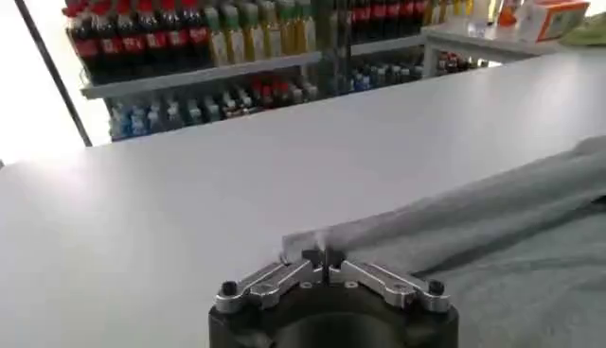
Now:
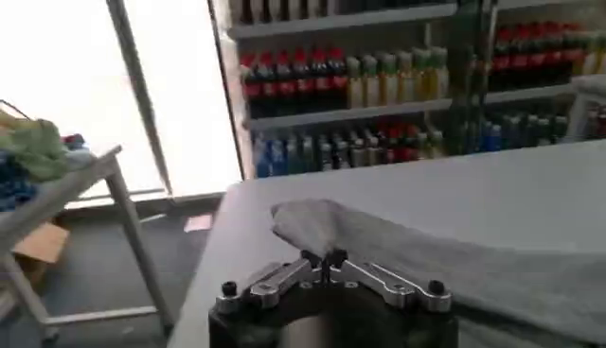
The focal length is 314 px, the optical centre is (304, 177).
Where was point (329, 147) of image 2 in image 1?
[199, 112]
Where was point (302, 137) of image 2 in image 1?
[168, 104]
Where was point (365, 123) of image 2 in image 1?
[240, 82]
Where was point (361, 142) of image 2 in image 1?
[233, 103]
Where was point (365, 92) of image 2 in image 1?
[230, 47]
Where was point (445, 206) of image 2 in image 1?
[272, 159]
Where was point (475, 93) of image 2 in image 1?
[342, 45]
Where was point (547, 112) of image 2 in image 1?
[408, 62]
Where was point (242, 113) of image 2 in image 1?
[80, 78]
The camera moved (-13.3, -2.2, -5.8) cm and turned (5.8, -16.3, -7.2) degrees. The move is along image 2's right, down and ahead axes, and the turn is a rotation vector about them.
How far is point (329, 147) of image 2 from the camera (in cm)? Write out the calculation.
Match in image 1: (199, 112)
Lens distortion: small
Corrected for the turn = (199, 112) rotated by (-5.8, 16.3, 7.2) degrees = (299, 141)
Parallax in x = 299 - 329 = -30 px
Pixels from centre = 299 - 304 = -5 px
Depth = (focal length * move right - pixels from centre * move ahead) / parallax = (314 * (-13.3) - (-5) * (-5.8)) / (-30) = (-4176.2 - 29) / (-30) = -4205.2 / (-30) = 140.2 cm
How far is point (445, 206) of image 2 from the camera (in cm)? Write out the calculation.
Match in image 1: (272, 159)
Lens distortion: small
Corrected for the turn = (272, 159) rotated by (-5.8, 16.3, 7.2) degrees = (362, 193)
Parallax in x = 362 - 445 = -83 px
Pixels from centre = 362 - 304 = 58 px
Depth = (focal length * move right - pixels from centre * move ahead) / parallax = (314 * (-13.3) - 58 * (-5.8)) / (-83) = (-4176.2 - (-336.4)) / (-83) = -3839.8 / (-83) = 46.3 cm
